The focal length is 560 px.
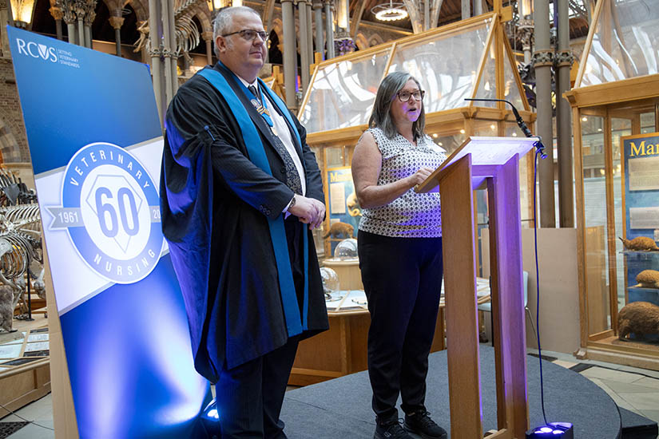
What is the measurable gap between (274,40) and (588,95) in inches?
960

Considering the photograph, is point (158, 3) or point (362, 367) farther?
point (158, 3)

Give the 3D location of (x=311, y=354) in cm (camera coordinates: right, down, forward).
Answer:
(-13, 98, 406)

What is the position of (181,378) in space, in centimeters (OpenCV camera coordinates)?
(-62, 67, 235)

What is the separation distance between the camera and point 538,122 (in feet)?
22.6

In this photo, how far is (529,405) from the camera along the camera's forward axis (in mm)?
2598

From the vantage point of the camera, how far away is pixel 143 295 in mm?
2207

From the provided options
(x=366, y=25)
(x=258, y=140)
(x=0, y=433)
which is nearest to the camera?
(x=258, y=140)

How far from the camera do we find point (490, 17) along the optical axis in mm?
5898

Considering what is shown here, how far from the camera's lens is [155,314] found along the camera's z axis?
88.6 inches

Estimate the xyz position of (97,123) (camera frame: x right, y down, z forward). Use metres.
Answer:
(-0.88, -0.37, 2.15)

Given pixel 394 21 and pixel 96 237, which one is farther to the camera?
pixel 394 21

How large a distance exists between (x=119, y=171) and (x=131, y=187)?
3.2 inches

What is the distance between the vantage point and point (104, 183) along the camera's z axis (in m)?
2.10

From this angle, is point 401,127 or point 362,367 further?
point 362,367

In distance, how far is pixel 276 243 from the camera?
6.23 feet

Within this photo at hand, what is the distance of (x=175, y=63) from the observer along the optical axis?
38.8ft

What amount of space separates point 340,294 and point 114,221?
2690mm

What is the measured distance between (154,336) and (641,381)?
3417 mm

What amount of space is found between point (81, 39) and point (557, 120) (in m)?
14.9

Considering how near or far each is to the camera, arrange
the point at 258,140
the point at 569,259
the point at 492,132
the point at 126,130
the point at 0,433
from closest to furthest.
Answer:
the point at 258,140, the point at 126,130, the point at 0,433, the point at 569,259, the point at 492,132

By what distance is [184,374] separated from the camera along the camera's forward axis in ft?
7.74

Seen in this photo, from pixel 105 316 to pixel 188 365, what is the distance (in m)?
0.49
